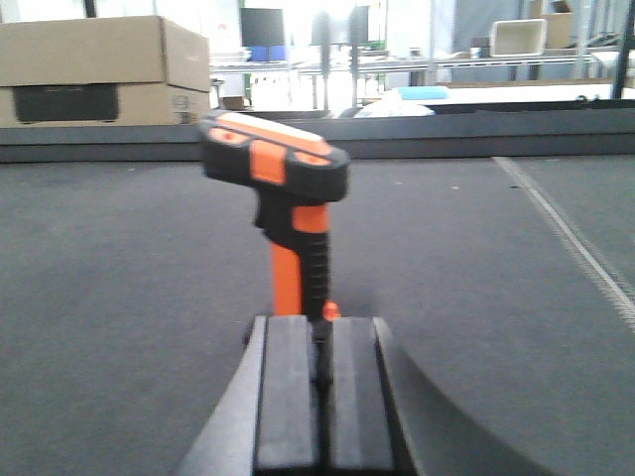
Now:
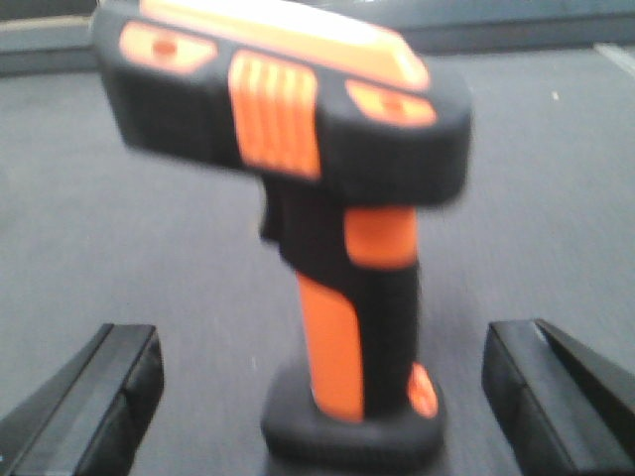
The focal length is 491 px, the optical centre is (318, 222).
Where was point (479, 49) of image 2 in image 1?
[409, 156]
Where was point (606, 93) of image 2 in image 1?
[491, 187]
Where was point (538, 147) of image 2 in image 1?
[436, 217]
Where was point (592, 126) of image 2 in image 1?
[475, 206]
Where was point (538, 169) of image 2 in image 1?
[432, 229]
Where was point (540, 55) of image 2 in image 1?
[452, 162]
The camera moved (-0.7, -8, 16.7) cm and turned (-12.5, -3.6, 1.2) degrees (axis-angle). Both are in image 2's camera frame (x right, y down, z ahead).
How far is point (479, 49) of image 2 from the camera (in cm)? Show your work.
In image 1: (409, 156)
Lens distortion: small
Corrected for the turn = (409, 156) rotated by (12.5, 3.6, -1.2) degrees = (445, 38)
Shift in x = 445 - 479 = -34 px
Pixels from centre = 445 - 318 = 127 px
Depth = (focal length * move right - pixels from centre * move ahead) / shift = (491 * (-0.7) - 127 * 16.7) / (-34) = (-343.7 - 2120.9) / (-34) = -2464.6 / (-34) = 72.5 cm
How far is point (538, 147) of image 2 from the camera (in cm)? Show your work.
In image 1: (436, 217)
Lens distortion: small
Corrected for the turn = (436, 217) rotated by (12.5, 3.6, -1.2) degrees = (472, 104)
Shift in x = 472 - 538 = -66 px
Pixels from centre = 472 - 318 = 154 px
Depth = (focal length * move right - pixels from centre * move ahead) / shift = (491 * (-0.7) - 154 * 16.7) / (-66) = (-343.7 - 2571.8) / (-66) = -2915.5 / (-66) = 44.2 cm
